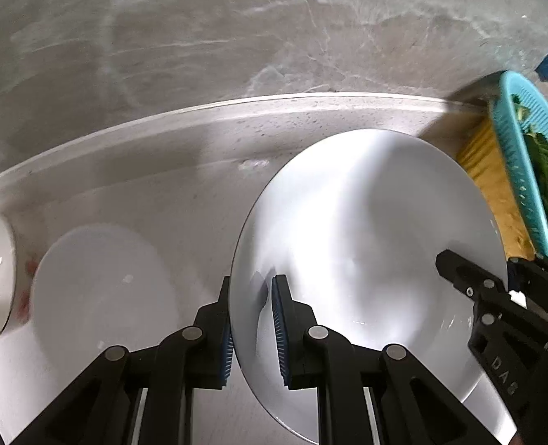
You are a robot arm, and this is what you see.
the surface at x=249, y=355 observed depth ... 82 mm
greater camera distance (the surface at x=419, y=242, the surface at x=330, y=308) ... the surface at x=419, y=242
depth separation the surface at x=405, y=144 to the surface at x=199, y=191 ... 75 mm
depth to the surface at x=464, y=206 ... 124 mm
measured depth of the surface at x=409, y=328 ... 129 mm
